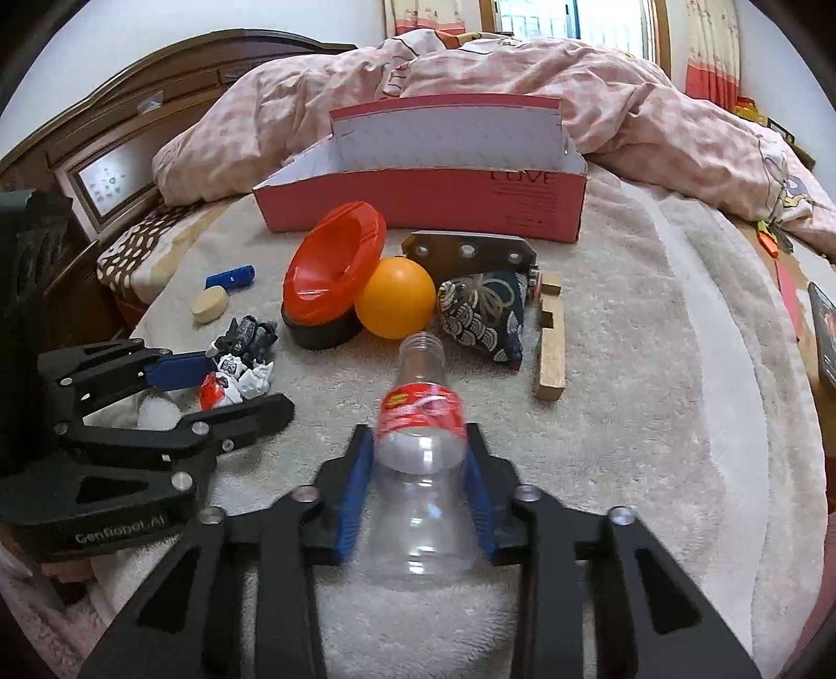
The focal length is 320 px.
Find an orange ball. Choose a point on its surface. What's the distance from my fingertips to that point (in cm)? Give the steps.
Where the fingertips would meet: at (420, 439), depth ≈ 12.9 cm
Orange ball: at (396, 305), depth ≈ 13.8 cm
Forward = object depth - fingertip depth = 13.8 - 12.9 = 0.9 cm
Right of the fingertips ≈ -1.0 cm
Down from the fingertips ≈ -5.6 cm
Total distance = √(forward² + right² + down²) = √(0.9² + (-1.0)² + (-5.6)²) = 5.8 cm
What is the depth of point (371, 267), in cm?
13.7
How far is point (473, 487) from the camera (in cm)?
8.4
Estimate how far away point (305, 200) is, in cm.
24.1
